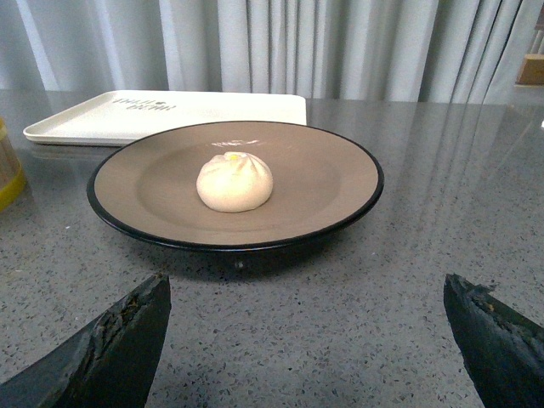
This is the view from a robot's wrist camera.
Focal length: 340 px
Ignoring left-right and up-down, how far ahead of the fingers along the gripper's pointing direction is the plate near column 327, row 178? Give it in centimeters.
19.1 cm.
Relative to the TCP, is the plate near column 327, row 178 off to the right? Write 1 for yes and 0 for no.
1
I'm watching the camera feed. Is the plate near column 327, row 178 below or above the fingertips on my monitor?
Above.
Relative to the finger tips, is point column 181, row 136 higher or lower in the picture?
Higher.
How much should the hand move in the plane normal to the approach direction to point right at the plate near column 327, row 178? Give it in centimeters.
3.9 cm to the right / 5.4 cm down.
